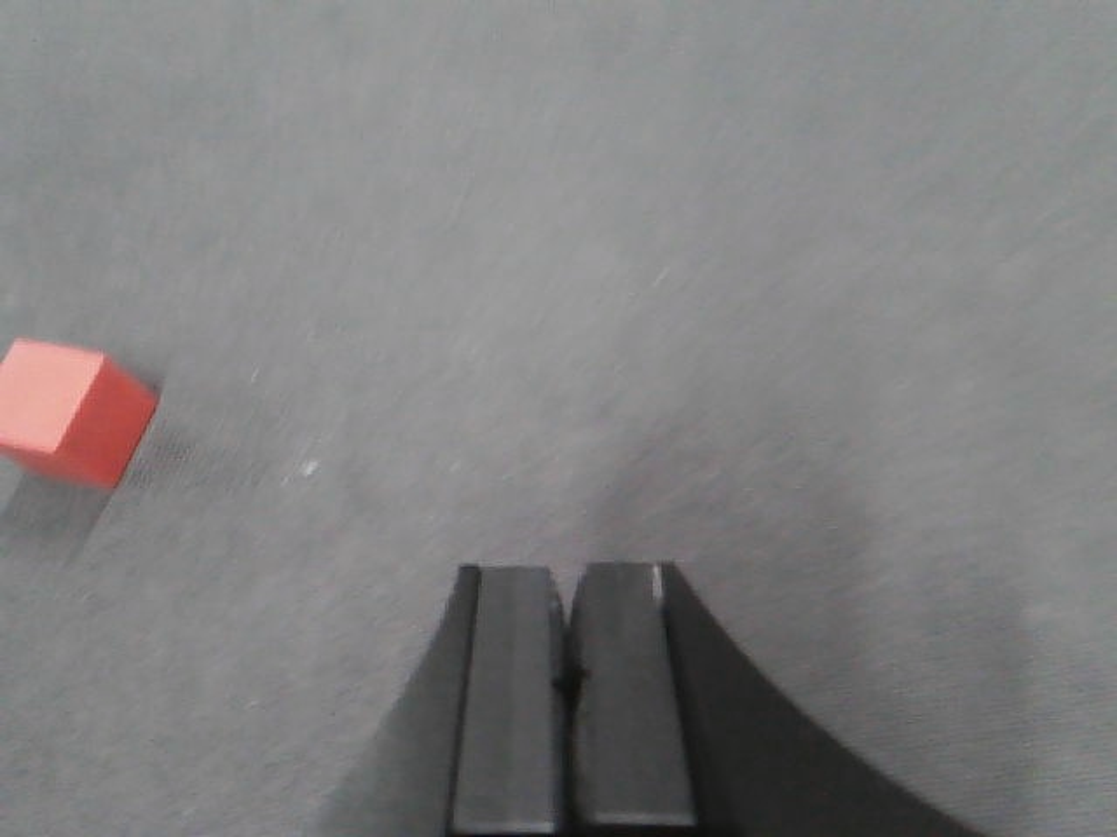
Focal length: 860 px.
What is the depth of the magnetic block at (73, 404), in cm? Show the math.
Actual size ≈ 4.4 cm
Edges: (58, 476), (85, 350)
Size in pixels = sqrt((85 - 58)^2 + (476 - 350)^2) = 129 px
Distance from the camera = focal length * actual size / size in pixels = 860 * 4.4 / 129 = 29.3 cm
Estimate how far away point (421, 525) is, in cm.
28.7
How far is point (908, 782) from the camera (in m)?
0.24
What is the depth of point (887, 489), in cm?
27.9
